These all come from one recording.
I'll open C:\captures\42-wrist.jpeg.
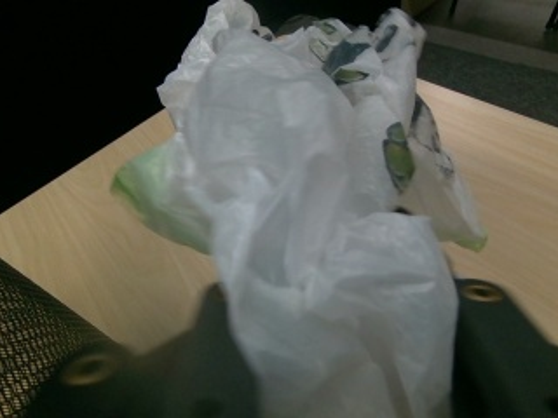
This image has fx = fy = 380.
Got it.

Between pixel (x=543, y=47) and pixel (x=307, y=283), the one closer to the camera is pixel (x=307, y=283).
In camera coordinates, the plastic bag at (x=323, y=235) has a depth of 3 in.
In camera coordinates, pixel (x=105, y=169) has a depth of 19 in.
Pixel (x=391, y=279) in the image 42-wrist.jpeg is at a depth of 3 in.
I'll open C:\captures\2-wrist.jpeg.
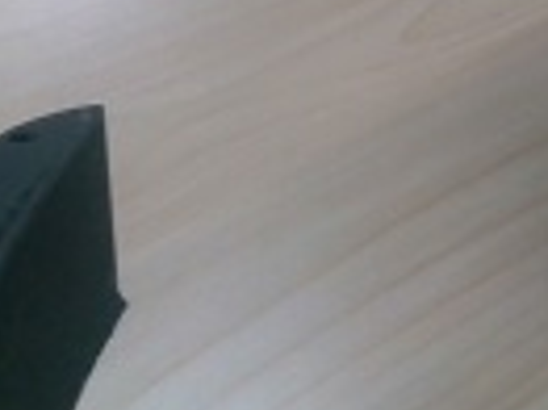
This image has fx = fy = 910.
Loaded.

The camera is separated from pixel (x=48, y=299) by 3 in.
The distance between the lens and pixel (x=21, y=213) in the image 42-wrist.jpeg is 18 in.
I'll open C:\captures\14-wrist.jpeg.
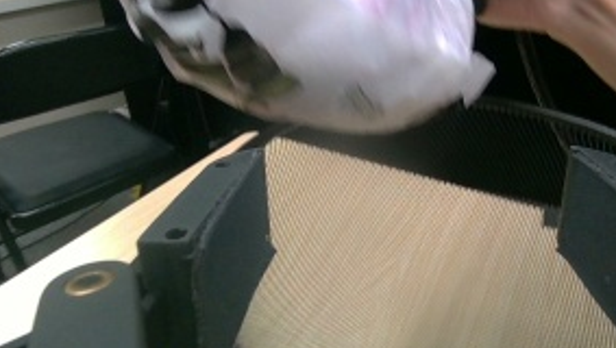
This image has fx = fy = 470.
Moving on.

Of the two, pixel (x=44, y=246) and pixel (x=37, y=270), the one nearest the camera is pixel (x=37, y=270).
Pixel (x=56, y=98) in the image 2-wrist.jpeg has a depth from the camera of 10 in.
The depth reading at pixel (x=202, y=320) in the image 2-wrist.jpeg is 8 in.
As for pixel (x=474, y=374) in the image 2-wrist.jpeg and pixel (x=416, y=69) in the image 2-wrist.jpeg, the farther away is pixel (x=416, y=69) in the image 2-wrist.jpeg.
